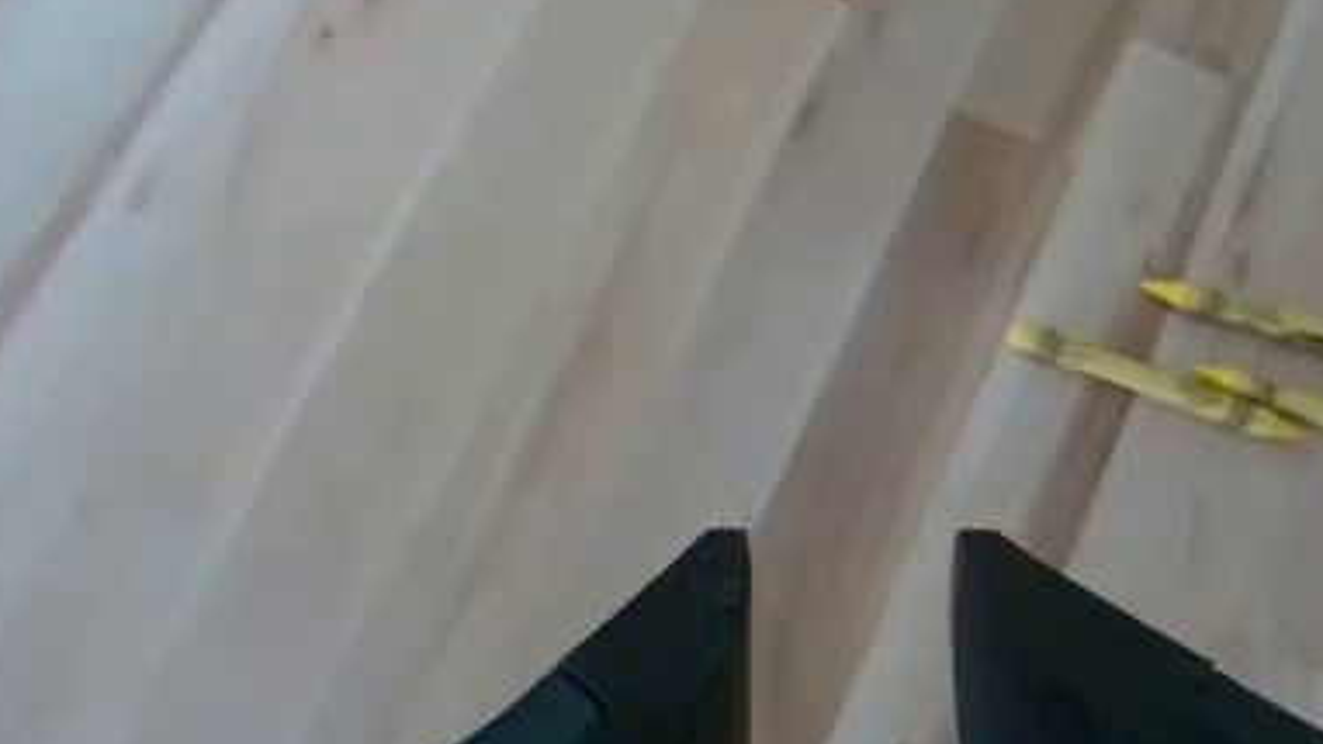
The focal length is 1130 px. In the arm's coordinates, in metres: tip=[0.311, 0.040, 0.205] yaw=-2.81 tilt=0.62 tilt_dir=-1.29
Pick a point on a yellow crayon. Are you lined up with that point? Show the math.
Yellow crayon: pixel (1286, 327)
Spot straight below the gripper: (772, 666)
Gap right in the image ≈ 0.159 m
Gap up in the image ≈ 0.103 m
Image right, in the arm's axes = (cos(yaw), sin(yaw)) = (cos(-2.81), sin(-2.81)) = (-0.946, -0.326)
Image up, in the arm's axes = (-sin(yaw), cos(yaw)) = (0.326, -0.946)
Move = gap right · image right + gap up · image up = 0.159 · (-0.946, -0.326) + 0.103 · (0.326, -0.946) = (-0.117, -0.149) m
Goal = tip + move = (0.311, 0.040) + (-0.117, -0.149) = (0.194, -0.109) m
Length of the move = √((-0.117)² + (-0.149)²) = 0.189 m
Lined up (within 0.02 m)? 0.189 ≥ 0.02, so no
